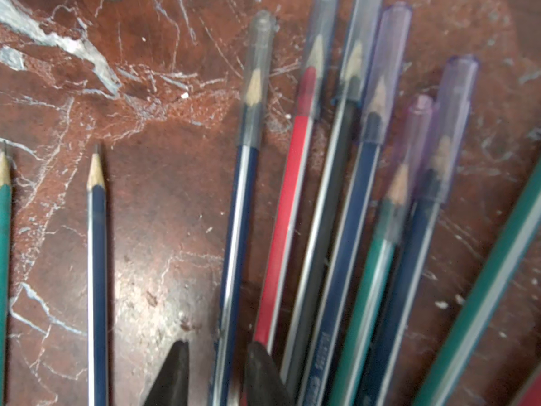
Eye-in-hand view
the point at 103,131 distance to camera - 11.3 cm
straight-line distance the point at 308,54 to the point at 188,122 - 5.0 cm
the point at 188,122 distance from viewpoint - 11.5 cm
the point at 15,374 distance from the point at 110,282 - 5.4 cm
direct distance the point at 368,46–the point at 103,131 - 10.3 cm
viewer distance to the point at 308,54 - 11.2 cm
distance from camera to the point at 15,374 - 11.3 cm
